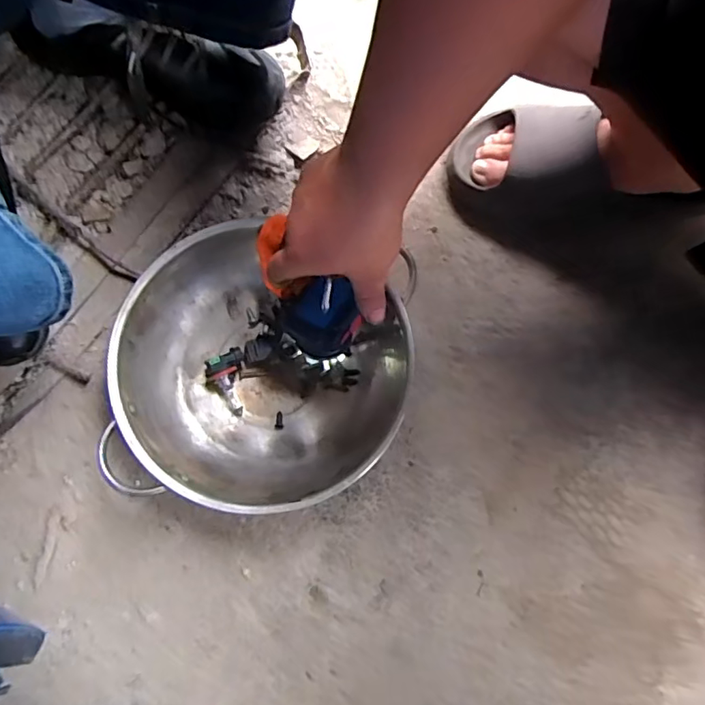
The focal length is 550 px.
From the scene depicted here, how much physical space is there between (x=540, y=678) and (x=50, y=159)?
665 mm

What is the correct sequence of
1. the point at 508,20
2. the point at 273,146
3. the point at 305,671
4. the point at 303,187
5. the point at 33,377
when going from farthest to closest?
1. the point at 273,146
2. the point at 33,377
3. the point at 305,671
4. the point at 303,187
5. the point at 508,20

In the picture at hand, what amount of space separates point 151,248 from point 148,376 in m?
0.135

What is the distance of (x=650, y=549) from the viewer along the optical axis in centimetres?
49.1

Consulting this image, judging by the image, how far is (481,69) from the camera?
0.278 m

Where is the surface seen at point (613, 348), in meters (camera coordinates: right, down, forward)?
(0.259, -0.004, 0.541)

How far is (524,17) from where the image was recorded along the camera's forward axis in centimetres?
25.5

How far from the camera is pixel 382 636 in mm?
477

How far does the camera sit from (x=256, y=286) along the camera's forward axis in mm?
562

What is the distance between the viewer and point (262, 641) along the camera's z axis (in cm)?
48.0

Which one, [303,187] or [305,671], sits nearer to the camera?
[303,187]

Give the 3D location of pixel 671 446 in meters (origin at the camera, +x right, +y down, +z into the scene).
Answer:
(0.301, 0.089, 0.515)

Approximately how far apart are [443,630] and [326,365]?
0.853 ft

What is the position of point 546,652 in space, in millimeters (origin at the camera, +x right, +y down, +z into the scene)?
(168, 259, 471)

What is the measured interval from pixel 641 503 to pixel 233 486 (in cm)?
37.4

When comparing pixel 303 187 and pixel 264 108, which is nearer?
pixel 303 187

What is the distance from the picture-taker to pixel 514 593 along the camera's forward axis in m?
0.486

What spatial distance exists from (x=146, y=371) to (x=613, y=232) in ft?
1.617

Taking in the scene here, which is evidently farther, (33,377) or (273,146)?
(273,146)

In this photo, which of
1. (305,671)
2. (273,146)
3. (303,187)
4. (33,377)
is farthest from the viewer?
(273,146)

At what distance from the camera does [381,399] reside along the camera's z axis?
0.505 meters

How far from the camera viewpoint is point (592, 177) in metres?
0.530

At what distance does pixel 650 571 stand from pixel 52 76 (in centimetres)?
73.9
